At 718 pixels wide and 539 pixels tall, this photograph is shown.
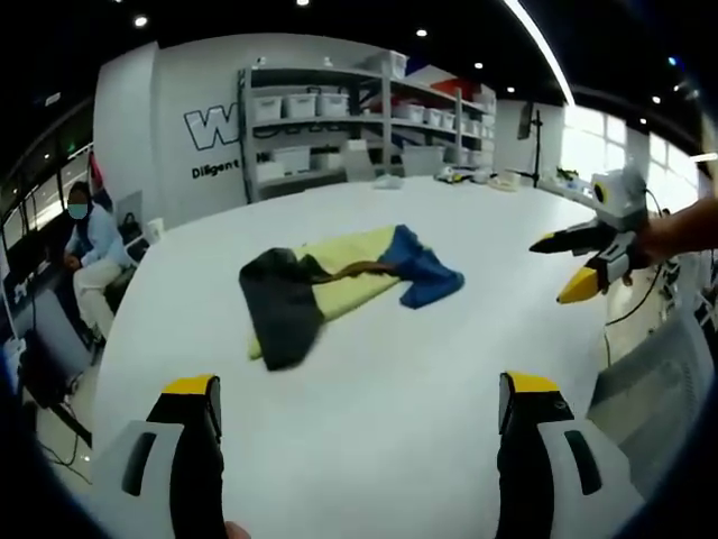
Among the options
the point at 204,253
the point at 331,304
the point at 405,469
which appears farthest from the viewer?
the point at 204,253

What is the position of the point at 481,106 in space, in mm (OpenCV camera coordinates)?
(2402, -3311, 3567)

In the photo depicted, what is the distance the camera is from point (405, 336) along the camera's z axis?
28.3 cm

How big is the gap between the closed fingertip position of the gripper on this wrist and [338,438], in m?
0.111

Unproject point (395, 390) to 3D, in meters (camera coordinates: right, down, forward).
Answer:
(0.032, 0.122, 0.217)

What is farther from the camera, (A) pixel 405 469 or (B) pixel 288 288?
(B) pixel 288 288

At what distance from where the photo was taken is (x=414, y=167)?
1614 mm

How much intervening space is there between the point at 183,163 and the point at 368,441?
8.895ft

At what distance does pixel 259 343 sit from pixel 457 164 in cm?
395.9

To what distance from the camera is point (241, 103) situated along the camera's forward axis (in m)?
1.849

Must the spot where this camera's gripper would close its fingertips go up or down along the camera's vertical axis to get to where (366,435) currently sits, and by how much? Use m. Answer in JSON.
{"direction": "down", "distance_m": 0.096}

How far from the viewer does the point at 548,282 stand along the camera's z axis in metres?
0.367

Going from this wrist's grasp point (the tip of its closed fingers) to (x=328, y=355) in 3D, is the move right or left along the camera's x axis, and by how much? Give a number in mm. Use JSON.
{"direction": "left", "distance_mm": 38}

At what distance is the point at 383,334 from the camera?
288mm

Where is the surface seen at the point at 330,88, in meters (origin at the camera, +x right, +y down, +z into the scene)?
(-0.420, -2.275, 2.349)

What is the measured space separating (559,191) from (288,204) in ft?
10.918

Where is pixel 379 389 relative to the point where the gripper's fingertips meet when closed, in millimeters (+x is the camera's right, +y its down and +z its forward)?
(19, 70, 95)

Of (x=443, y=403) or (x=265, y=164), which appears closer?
(x=443, y=403)

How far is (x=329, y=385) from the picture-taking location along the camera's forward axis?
0.731 ft

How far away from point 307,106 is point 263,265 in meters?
2.130

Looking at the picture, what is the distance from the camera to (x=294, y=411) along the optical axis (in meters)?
0.194

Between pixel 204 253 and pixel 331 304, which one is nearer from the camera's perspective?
pixel 331 304

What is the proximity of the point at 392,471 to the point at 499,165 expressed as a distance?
5.550 metres

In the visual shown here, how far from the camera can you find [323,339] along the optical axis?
28.1cm

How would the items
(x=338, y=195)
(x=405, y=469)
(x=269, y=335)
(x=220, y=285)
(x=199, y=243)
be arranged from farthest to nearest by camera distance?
(x=338, y=195), (x=199, y=243), (x=220, y=285), (x=269, y=335), (x=405, y=469)

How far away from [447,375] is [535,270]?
0.345 m

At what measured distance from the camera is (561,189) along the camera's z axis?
223.7 cm
